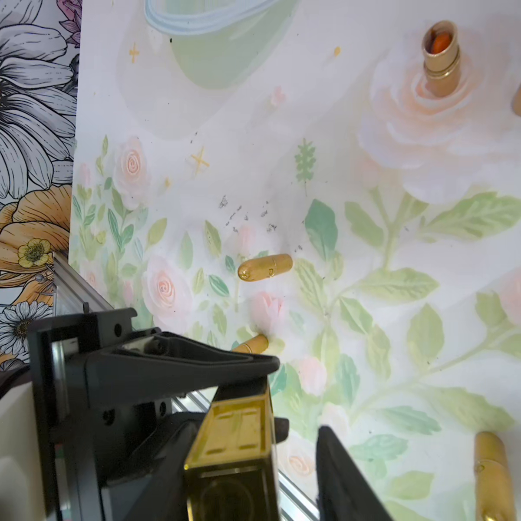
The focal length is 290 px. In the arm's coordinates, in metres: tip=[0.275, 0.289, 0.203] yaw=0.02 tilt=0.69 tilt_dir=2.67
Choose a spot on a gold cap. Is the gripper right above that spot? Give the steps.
Gold cap: at (230, 432)
Where the gripper would land: (391, 306)
Gap right in the image: about -0.003 m
Gap up in the image: about 0.007 m (as if seen from straight overhead; perspective puts the point's pixel below the landing spot)
Image right, in the arm's axes = (cos(yaw), sin(yaw)) = (cos(0.02), sin(0.02)) = (1.000, 0.020)
Image up, in the arm's axes = (-sin(yaw), cos(yaw)) = (-0.020, 1.000)
Move = gap right * image right + gap up * image up = -0.003 * (1.000, 0.020) + 0.007 * (-0.020, 1.000) = (-0.003, 0.007) m
New position = tip + move = (0.275, 0.289) + (-0.003, 0.007) = (0.272, 0.296) m
Distance to move = sqrt((-0.003)^2 + 0.007^2) = 0.008 m
Lined up (within 0.02 m)? 0.008 < 0.02, so yes
